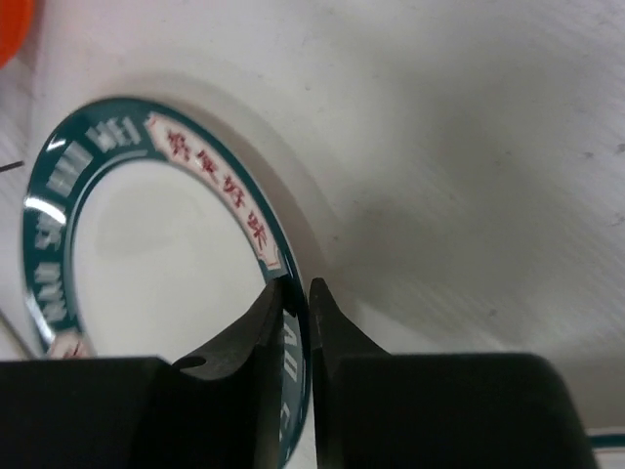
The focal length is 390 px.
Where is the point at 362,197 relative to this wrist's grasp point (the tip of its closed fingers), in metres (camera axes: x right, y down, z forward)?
(0.022, -0.033, -0.011)

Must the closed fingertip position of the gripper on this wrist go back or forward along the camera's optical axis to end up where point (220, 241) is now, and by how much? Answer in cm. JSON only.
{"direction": "forward", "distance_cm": 2.3}

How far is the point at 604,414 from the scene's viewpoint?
0.384ft

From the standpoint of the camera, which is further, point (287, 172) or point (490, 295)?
point (287, 172)

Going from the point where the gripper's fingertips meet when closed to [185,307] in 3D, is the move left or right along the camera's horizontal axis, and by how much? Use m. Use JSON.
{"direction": "left", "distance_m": 0.062}

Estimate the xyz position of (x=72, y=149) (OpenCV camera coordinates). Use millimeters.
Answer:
(-128, -46, 202)

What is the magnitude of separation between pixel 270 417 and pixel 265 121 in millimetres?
106

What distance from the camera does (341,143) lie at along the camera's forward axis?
0.445 ft

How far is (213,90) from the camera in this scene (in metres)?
0.158

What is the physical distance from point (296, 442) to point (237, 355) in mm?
118

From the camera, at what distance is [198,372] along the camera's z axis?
6.5 centimetres

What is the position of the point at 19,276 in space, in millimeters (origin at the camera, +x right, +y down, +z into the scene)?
(-251, 33, 324)

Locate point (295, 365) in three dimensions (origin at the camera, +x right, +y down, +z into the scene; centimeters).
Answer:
(-0.8, 5.3, 15.8)

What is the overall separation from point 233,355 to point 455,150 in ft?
0.285

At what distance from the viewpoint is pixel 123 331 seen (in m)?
0.239

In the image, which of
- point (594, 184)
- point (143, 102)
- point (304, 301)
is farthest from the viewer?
point (143, 102)

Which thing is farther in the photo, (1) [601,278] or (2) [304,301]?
(2) [304,301]

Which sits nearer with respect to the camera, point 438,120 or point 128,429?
point 128,429

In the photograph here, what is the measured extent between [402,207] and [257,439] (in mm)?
86

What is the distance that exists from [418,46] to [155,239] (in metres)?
0.151

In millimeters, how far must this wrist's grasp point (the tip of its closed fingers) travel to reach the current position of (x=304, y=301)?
6

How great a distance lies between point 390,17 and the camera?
115 mm

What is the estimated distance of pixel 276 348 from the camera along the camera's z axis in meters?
0.103

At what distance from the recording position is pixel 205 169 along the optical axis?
16.0cm

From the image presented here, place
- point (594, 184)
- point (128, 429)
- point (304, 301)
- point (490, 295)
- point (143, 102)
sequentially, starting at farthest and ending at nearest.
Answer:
point (143, 102), point (304, 301), point (490, 295), point (594, 184), point (128, 429)

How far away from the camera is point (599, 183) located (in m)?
0.101
